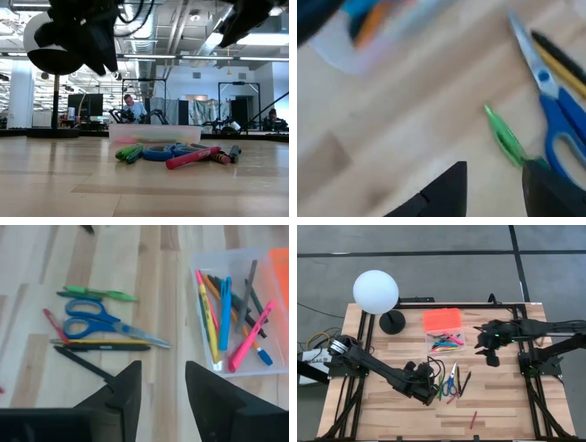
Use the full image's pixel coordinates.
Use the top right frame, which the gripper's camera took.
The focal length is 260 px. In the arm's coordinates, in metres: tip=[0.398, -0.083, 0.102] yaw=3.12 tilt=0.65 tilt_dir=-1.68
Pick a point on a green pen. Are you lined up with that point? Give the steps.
Green pen: pixel (504, 135)
Spot straight below the gripper: (476, 189)
Offset right in the image ≈ 0.024 m
Offset up in the image ≈ 0.045 m
Image right, in the arm's axes = (cos(yaw), sin(yaw)) = (cos(3.12), sin(3.12)) = (-1.000, 0.022)
Image up, in the arm's axes = (-sin(yaw), cos(yaw)) = (-0.022, -1.000)
Move = offset right * image right + offset up * image up = 0.024 * (-1.000, 0.022) + 0.045 * (-0.022, -1.000) = (-0.025, -0.044) m
Goal = tip + move = (0.398, -0.083) + (-0.025, -0.044) = (0.373, -0.127) m
Length of the move = sqrt((-0.025)^2 + (-0.044)^2) = 0.051 m
Lined up (within 0.02 m)? 0.051 >= 0.02, so no
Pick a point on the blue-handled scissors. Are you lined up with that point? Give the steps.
Blue-handled scissors: pixel (570, 122)
Spot straight below the gripper: (476, 189)
Offset right in the image ≈ 0.084 m
Offset up in the image ≈ 0.058 m
Image right, in the arm's axes = (cos(yaw), sin(yaw)) = (cos(3.12), sin(3.12)) = (-1.000, 0.022)
Image up, in the arm's axes = (-sin(yaw), cos(yaw)) = (-0.022, -1.000)
Move = offset right * image right + offset up * image up = 0.084 * (-1.000, 0.022) + 0.058 * (-0.022, -1.000) = (-0.085, -0.056) m
Goal = tip + move = (0.398, -0.083) + (-0.085, -0.056) = (0.313, -0.139) m
Length of the move = sqrt((-0.085)^2 + (-0.056)^2) = 0.102 m
Lined up (within 0.02 m)? 0.102 >= 0.02, so no
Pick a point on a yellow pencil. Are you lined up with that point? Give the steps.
Yellow pencil: pixel (583, 90)
Spot straight below the gripper: (476, 189)
Offset right in the image ≈ 0.098 m
Offset up in the image ≈ 0.089 m
Image right, in the arm's axes = (cos(yaw), sin(yaw)) = (cos(3.12), sin(3.12)) = (-1.000, 0.022)
Image up, in the arm's axes = (-sin(yaw), cos(yaw)) = (-0.022, -1.000)
Move = offset right * image right + offset up * image up = 0.098 * (-1.000, 0.022) + 0.089 * (-0.022, -1.000) = (-0.100, -0.087) m
Goal = tip + move = (0.398, -0.083) + (-0.100, -0.087) = (0.298, -0.170) m
Length of the move = sqrt((-0.100)^2 + (-0.087)^2) = 0.133 m
Lined up (within 0.02 m)? 0.133 >= 0.02, so no
